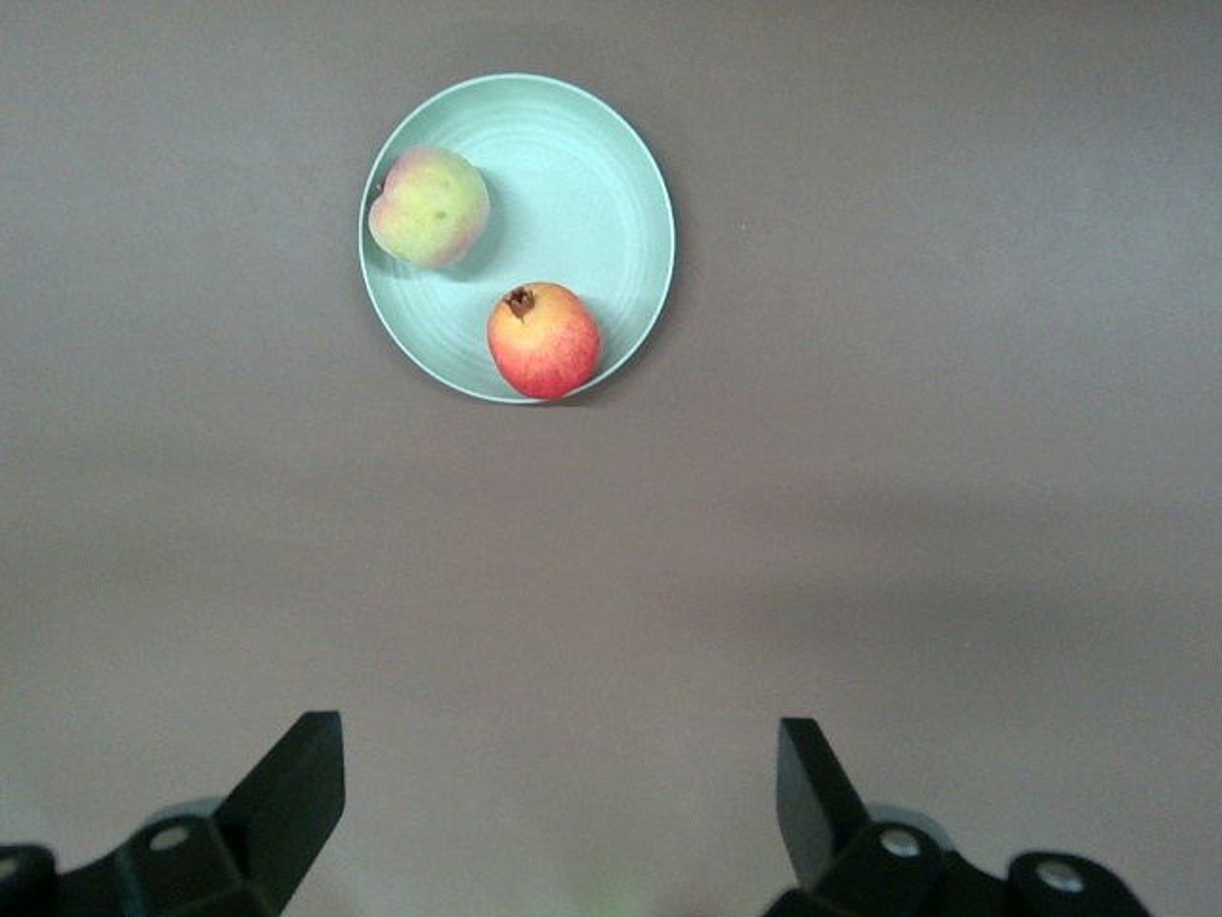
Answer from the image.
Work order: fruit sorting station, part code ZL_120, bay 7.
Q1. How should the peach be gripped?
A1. Grip it gently around its sides, since a peach can bruise easily.

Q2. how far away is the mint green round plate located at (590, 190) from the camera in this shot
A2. 538 mm.

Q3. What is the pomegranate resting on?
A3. The pomegranate is resting on a round plate.

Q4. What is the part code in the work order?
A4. ZL_120

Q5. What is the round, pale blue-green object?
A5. It is a plate with a raised rim.

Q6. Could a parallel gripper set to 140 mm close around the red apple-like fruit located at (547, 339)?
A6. Yes.

